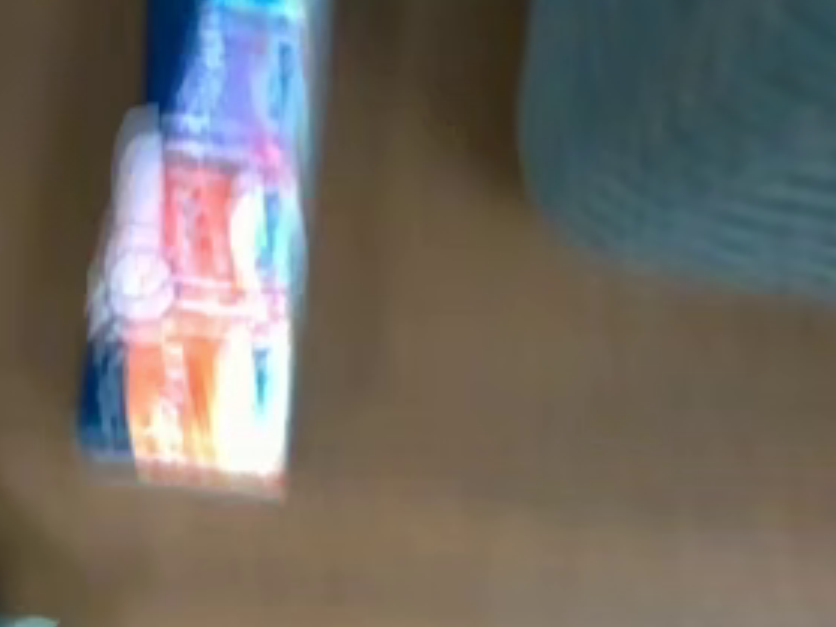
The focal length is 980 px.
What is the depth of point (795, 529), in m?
0.389
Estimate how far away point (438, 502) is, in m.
0.391
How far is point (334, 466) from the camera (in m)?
0.392
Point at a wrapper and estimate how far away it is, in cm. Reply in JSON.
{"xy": [196, 301], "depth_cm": 34.0}
